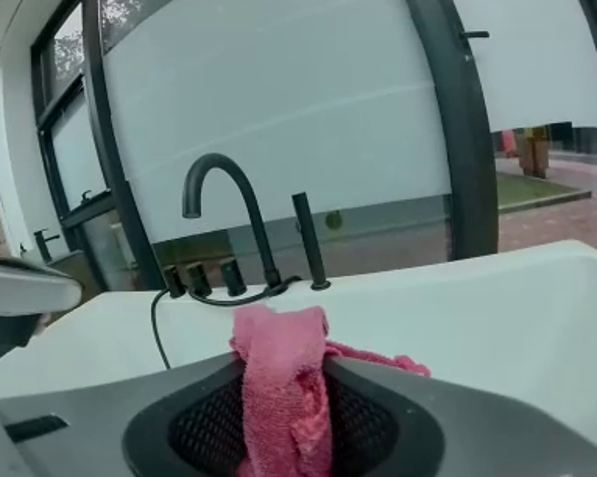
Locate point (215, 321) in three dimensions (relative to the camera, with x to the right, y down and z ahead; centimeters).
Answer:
(-19.8, 20.1, 52.5)

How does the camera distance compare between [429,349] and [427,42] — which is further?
[427,42]

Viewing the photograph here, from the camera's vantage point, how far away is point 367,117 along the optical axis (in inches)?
30.72

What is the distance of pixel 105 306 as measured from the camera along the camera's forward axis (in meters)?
0.656

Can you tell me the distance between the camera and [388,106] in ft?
2.456

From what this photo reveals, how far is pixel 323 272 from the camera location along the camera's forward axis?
1.524ft

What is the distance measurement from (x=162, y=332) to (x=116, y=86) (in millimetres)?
1326

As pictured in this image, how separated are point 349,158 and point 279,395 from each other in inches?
34.26

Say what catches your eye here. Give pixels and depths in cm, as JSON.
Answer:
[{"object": "pink cloth", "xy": [284, 435], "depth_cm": 7.8}]

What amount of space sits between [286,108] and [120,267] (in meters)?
1.667

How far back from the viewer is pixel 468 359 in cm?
37.7

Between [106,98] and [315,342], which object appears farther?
[106,98]

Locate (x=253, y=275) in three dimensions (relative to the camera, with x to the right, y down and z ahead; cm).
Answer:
(-22.3, 18.1, 113.1)

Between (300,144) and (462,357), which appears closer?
(462,357)

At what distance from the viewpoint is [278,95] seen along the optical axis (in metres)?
0.822

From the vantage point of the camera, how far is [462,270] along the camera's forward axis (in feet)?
1.279

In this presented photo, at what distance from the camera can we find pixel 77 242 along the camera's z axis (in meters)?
1.422

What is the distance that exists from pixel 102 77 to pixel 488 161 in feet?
6.295
